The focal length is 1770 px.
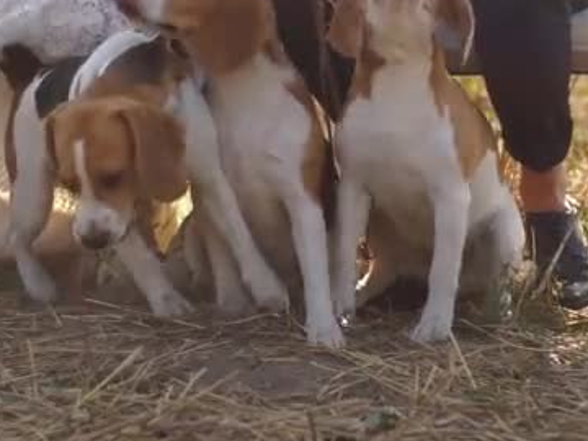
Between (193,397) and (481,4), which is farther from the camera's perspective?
(481,4)

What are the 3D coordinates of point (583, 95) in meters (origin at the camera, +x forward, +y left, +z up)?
(6.01, -0.98, 0.42)

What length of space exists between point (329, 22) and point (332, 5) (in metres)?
0.09

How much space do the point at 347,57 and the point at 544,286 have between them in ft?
1.95

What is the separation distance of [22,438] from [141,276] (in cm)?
80

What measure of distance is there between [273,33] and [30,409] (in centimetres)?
89

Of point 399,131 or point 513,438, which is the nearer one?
point 513,438

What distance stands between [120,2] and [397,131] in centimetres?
55

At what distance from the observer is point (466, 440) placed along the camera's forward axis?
8.93 feet

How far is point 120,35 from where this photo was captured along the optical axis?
11.4 feet

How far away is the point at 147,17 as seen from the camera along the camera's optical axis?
3214 mm

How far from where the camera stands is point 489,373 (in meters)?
3.08

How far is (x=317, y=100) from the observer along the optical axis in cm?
378

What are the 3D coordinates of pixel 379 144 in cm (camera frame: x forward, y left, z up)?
(323, -16, 14)

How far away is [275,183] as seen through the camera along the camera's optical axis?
3.33 metres

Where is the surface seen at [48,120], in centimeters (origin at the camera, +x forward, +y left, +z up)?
(324, 45, 18)

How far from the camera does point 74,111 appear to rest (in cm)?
317

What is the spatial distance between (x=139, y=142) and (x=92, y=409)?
21.4 inches

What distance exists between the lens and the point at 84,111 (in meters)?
3.16

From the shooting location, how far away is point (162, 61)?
339 cm

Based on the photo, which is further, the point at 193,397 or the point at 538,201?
the point at 538,201
